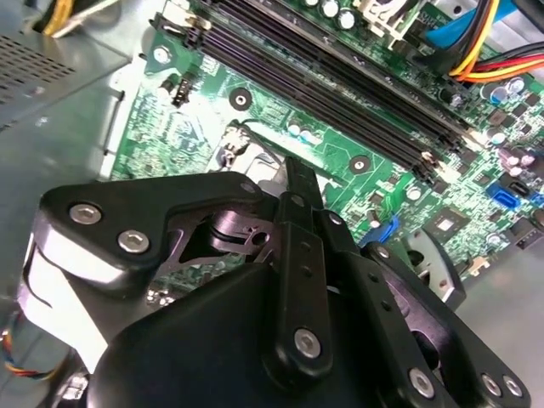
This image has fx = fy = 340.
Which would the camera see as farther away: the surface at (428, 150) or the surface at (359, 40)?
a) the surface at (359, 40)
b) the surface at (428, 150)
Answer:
b
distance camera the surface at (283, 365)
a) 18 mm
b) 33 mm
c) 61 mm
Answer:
c
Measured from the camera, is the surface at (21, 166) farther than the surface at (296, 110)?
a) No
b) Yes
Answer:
a
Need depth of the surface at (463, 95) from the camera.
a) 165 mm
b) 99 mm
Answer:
a
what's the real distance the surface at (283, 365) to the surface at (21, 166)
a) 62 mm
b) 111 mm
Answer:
b
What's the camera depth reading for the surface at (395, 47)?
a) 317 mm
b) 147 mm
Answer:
b
